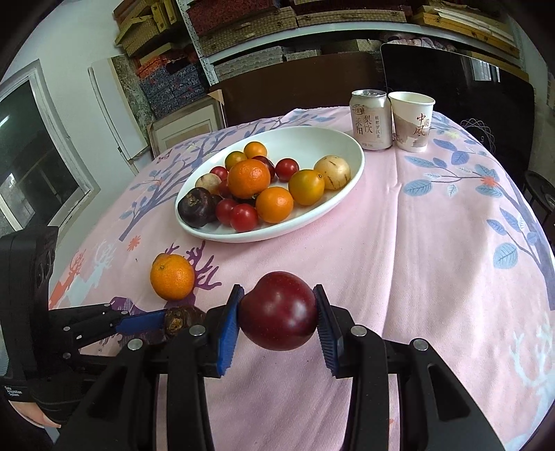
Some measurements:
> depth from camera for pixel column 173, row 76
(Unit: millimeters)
around 982 mm
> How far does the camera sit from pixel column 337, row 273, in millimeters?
around 173 mm
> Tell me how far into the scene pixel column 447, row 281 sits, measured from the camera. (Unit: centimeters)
around 13 cm
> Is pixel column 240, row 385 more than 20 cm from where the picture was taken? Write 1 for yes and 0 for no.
0
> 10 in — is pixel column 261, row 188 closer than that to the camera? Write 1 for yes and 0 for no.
1
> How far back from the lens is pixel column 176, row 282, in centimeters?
around 18 cm
